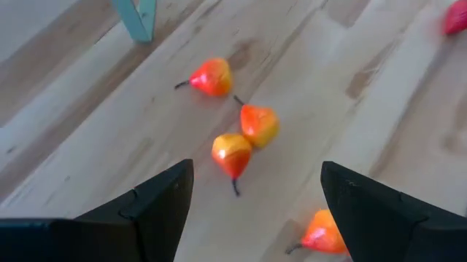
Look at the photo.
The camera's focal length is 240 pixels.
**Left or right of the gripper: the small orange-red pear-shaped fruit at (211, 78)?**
left

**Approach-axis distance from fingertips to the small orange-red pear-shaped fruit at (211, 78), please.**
9.3cm

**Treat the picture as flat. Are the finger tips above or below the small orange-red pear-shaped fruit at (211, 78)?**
below

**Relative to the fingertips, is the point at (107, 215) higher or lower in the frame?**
lower

